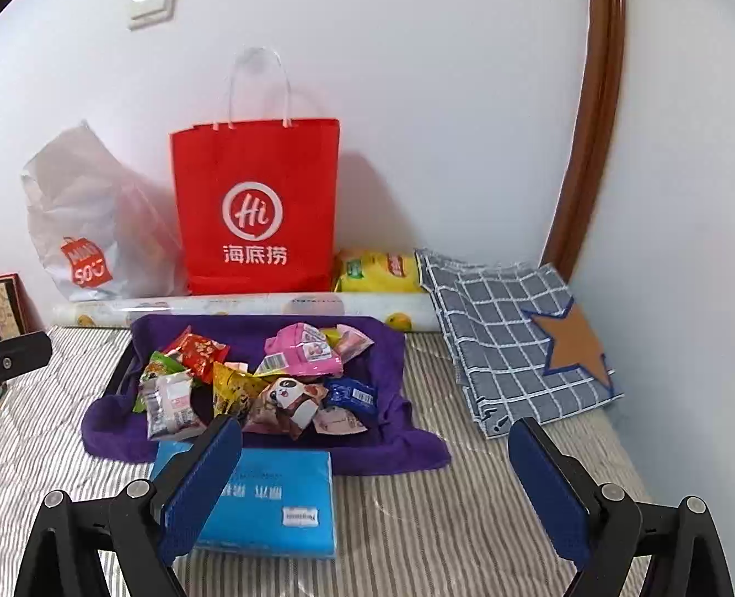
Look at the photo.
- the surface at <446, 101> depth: 19.1 inches
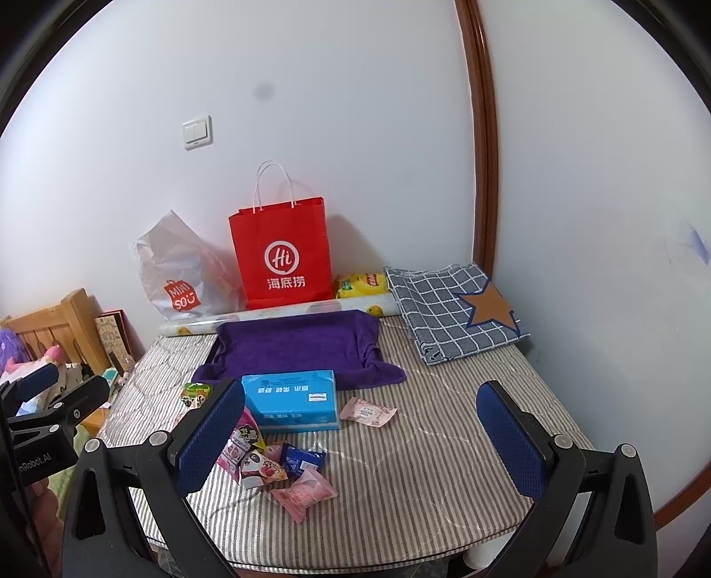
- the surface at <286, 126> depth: 23.0 inches
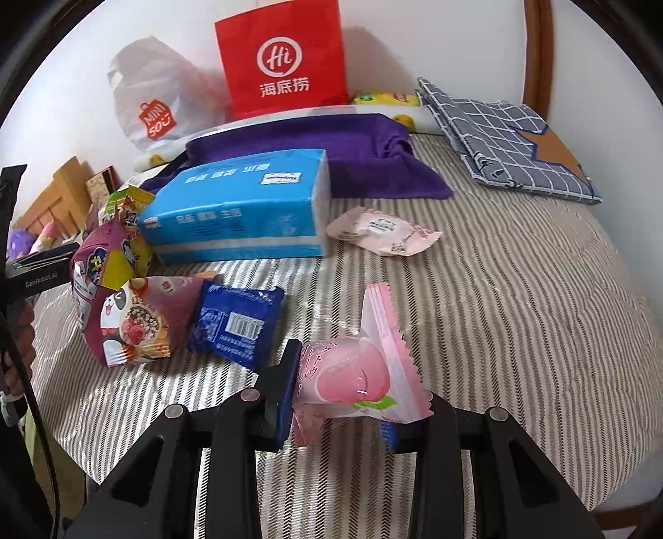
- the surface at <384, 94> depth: 16.0 inches
